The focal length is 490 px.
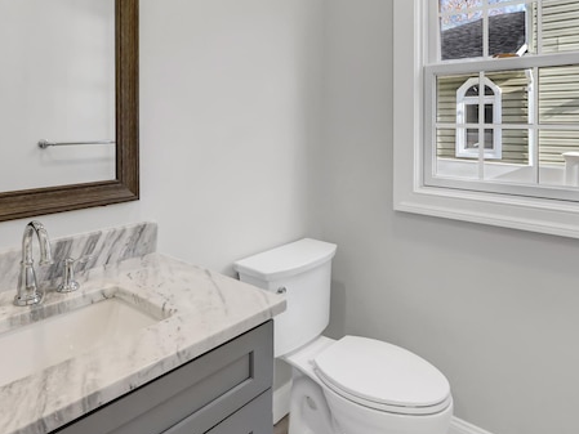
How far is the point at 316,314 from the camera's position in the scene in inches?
77.3

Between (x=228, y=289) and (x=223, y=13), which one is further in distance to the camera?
(x=223, y=13)

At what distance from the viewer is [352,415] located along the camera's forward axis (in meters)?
1.54

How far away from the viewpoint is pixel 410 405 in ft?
4.81

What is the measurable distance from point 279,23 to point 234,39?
0.93ft

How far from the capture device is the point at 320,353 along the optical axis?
1.79 meters

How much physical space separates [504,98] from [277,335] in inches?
47.7

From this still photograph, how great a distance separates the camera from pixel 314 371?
1.74 metres

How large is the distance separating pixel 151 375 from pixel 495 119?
1.54 m

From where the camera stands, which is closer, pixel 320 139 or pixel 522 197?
pixel 522 197

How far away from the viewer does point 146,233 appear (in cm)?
152

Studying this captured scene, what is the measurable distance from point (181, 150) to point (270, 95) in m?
0.51

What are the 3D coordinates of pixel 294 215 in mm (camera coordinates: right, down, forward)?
(22, -6, 2165)

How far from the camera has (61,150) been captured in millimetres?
1307

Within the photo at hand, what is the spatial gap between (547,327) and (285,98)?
131 centimetres

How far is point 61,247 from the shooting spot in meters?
1.30

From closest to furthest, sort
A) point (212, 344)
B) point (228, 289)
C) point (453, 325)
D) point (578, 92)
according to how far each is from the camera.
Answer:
point (212, 344) < point (228, 289) < point (578, 92) < point (453, 325)

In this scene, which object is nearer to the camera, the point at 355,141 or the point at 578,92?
the point at 578,92

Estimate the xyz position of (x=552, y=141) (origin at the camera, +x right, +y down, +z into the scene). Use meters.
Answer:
(0.92, -0.27, 1.72)

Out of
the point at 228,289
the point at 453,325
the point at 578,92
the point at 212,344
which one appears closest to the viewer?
the point at 212,344

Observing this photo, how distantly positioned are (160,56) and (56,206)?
57 centimetres

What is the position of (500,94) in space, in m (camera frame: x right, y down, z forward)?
(0.78, -0.45, 1.81)

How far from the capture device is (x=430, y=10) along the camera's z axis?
6.33 feet
